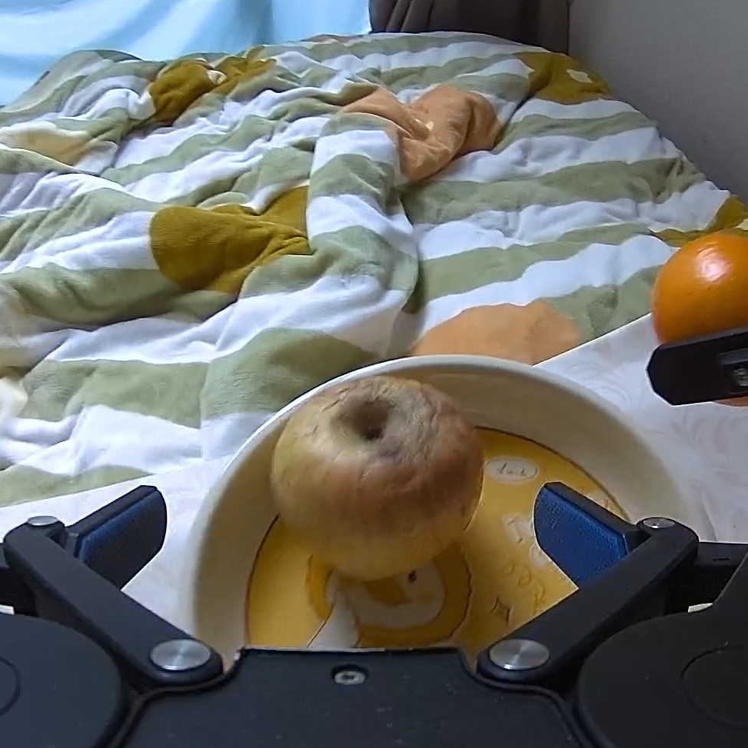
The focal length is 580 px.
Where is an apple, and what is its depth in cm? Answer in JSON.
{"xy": [377, 462], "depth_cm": 17.0}
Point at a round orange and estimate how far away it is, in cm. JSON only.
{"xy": [723, 282], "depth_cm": 13.7}
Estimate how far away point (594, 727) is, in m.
0.046
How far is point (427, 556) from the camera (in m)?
0.178
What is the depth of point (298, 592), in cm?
20.1
